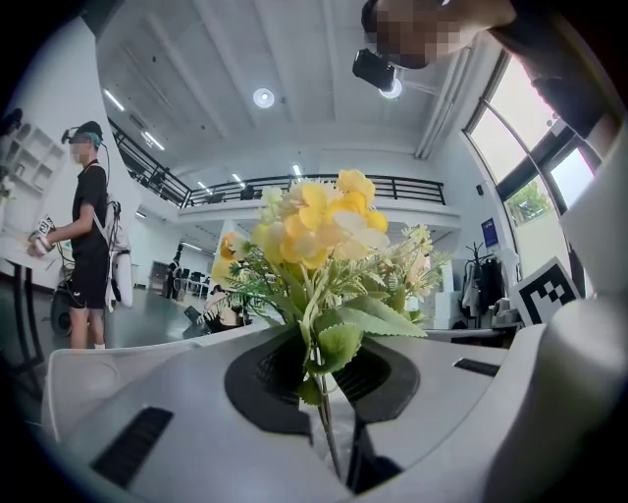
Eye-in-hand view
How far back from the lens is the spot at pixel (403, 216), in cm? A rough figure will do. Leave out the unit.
267
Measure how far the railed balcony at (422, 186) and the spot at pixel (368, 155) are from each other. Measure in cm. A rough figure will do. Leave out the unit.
166
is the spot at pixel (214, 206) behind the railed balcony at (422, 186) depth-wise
Yes
